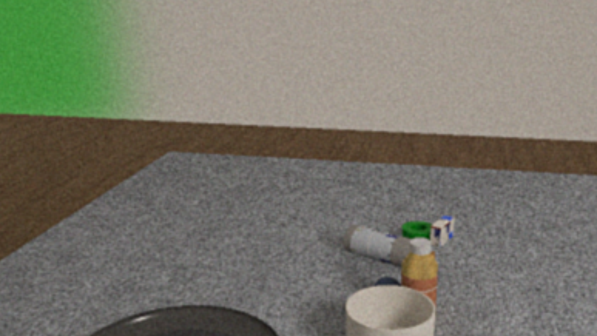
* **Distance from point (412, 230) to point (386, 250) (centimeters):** 13 centimeters
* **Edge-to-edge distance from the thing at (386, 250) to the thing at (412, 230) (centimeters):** 7 centimeters
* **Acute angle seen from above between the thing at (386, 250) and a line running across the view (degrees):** 38 deg
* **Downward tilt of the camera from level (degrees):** 18 deg
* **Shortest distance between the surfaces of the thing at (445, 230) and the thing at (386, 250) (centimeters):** 8 centimeters
